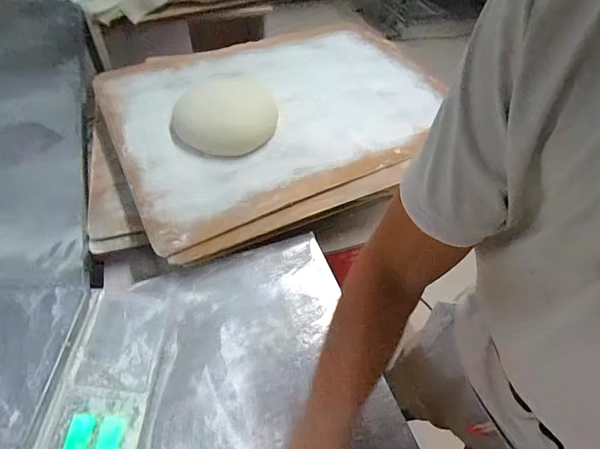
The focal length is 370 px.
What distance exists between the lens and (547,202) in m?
0.243

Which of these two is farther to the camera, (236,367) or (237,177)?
(237,177)

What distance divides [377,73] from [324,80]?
0.523 feet

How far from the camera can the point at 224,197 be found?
2.326 feet

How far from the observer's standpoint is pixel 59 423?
42.9cm

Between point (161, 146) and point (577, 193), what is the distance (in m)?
0.730

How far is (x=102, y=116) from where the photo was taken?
85.1cm

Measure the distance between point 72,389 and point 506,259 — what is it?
50.1 centimetres

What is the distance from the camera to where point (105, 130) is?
864 mm

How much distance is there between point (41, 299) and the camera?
0.489 meters

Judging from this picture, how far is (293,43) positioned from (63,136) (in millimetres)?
685

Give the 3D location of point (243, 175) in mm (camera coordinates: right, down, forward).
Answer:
(-114, -100, 740)

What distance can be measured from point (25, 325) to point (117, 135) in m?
0.494

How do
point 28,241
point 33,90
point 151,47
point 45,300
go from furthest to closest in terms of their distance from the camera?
point 151,47, point 33,90, point 28,241, point 45,300

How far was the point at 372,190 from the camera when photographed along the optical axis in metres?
0.729

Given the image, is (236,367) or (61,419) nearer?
(61,419)

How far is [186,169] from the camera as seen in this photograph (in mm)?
747

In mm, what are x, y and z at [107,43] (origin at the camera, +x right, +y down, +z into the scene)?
(-856, -804, 1585)

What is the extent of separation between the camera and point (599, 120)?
0.196 metres

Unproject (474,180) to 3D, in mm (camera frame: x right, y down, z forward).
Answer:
(127, -32, 265)

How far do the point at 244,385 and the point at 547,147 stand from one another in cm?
48.5

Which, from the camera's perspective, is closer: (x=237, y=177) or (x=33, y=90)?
(x=237, y=177)

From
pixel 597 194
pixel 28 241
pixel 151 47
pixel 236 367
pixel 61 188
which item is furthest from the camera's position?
pixel 151 47
